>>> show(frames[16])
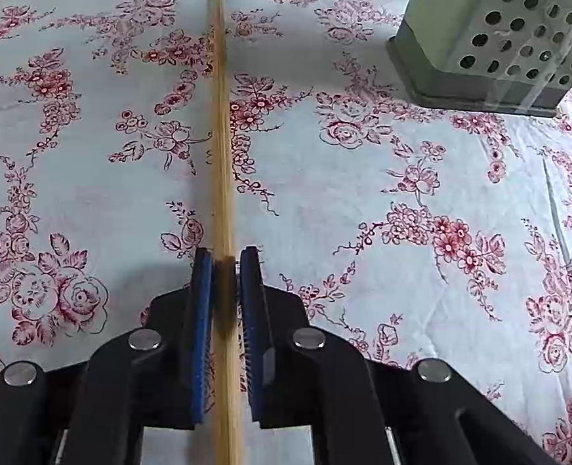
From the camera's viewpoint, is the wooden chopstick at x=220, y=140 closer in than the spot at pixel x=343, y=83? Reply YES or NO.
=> YES
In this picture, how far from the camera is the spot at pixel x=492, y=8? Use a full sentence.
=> In this image, the depth of the spot at pixel x=492, y=8 is roughly 5.7 inches.
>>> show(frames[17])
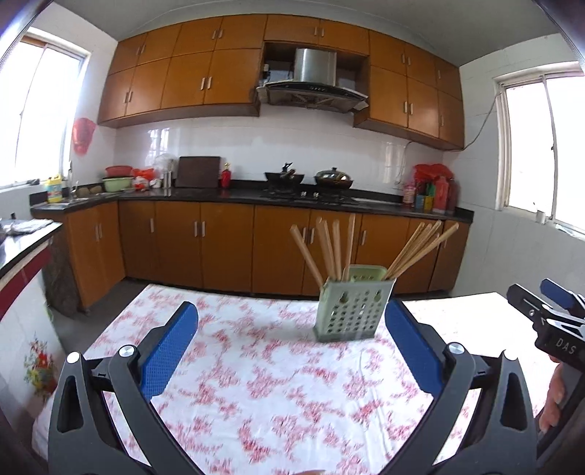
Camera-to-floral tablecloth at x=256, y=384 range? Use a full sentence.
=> The camera's distance to the floral tablecloth at x=256, y=384 comes out to 11.4 inches.
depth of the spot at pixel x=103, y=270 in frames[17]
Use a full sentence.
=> The distance from the camera to the spot at pixel x=103, y=270 in frames[17] is 48.3 inches.
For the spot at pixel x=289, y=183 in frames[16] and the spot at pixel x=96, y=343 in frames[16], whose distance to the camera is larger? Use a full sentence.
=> Of the pair the spot at pixel x=289, y=183 in frames[16] and the spot at pixel x=96, y=343 in frames[16], the one farther out is the spot at pixel x=289, y=183 in frames[16].
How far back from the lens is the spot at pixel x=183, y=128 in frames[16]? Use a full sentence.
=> The spot at pixel x=183, y=128 in frames[16] lies at roughly 6.1 inches from the camera.
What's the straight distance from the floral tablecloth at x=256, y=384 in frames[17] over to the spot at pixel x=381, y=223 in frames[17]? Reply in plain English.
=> Straight-line distance, the floral tablecloth at x=256, y=384 in frames[17] to the spot at pixel x=381, y=223 in frames[17]: 58.3 inches.
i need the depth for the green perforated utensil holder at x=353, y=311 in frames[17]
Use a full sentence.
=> The camera sees the green perforated utensil holder at x=353, y=311 in frames[17] at a depth of 15.2 inches.
